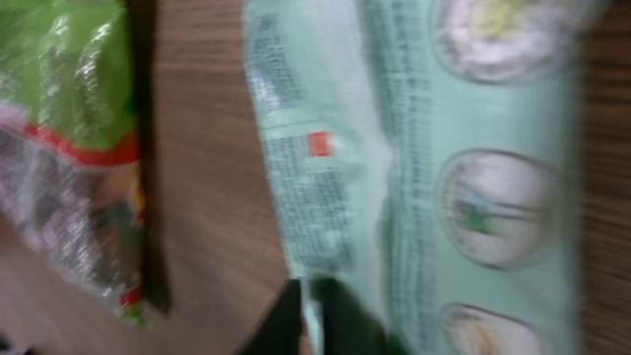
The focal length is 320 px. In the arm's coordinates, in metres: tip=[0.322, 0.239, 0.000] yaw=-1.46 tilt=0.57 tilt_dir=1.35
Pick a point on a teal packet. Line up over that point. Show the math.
Teal packet: pixel (415, 92)
Where the gripper would land: (327, 279)
Gap right in the picture ≈ 0.024 m
Gap up in the picture ≈ 0.058 m
Picture right, in the arm's axes = (cos(yaw), sin(yaw)) = (cos(-1.46), sin(-1.46)) = (0.111, -0.994)
Picture up, in the arm's axes = (-sin(yaw), cos(yaw)) = (0.994, 0.111)
Move = gap right · picture right + gap up · picture up = 0.024 · (0.111, -0.994) + 0.058 · (0.994, 0.111) = (0.060, -0.017) m
New position = tip + move = (0.322, 0.239) + (0.060, -0.017) = (0.382, 0.222) m
Length of the move = √(0.060² + (-0.017)²) = 0.062 m
Already lined up (within 0.02 m)? 0.062 ≥ 0.02, so no
